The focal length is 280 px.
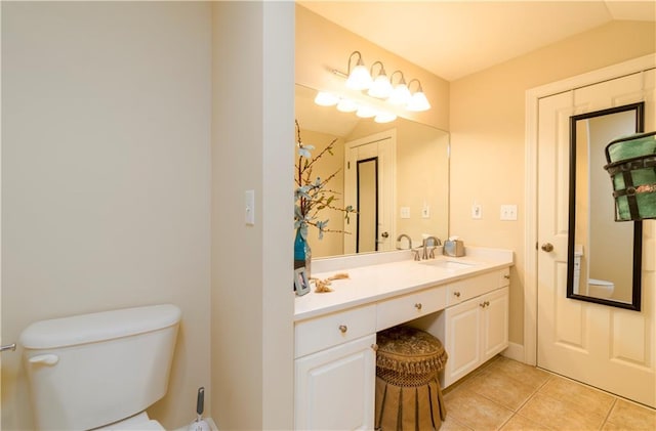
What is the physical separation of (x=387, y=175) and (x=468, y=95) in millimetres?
1118

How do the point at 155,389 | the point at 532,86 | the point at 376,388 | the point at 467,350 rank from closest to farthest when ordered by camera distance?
the point at 155,389, the point at 376,388, the point at 467,350, the point at 532,86

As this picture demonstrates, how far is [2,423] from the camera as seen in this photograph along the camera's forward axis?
1.04 meters

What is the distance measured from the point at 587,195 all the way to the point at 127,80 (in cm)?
271

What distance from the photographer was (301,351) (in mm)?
1075

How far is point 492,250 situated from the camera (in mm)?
2318

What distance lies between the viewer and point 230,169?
122cm

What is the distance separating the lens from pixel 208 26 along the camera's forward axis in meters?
1.44

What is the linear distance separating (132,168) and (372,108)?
1.53 m

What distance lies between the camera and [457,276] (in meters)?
1.69

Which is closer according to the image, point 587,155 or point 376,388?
point 376,388

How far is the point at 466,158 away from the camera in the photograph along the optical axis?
2.47 metres

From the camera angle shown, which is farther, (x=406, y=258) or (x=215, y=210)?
(x=406, y=258)

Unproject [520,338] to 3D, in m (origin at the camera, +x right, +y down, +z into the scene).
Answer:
(1.49, 0.95, 2.20)

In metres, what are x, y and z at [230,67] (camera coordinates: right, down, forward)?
(-0.42, -0.64, 1.22)

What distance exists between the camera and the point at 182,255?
4.53 ft

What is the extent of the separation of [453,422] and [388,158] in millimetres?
1697

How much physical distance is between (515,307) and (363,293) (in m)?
1.63

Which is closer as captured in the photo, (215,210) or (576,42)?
(215,210)

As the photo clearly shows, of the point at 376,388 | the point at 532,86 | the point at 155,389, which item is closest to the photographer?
the point at 155,389

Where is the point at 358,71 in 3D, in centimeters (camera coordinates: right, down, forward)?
(19, -91, 179)

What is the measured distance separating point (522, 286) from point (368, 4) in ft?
7.35

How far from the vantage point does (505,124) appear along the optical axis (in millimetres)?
2258
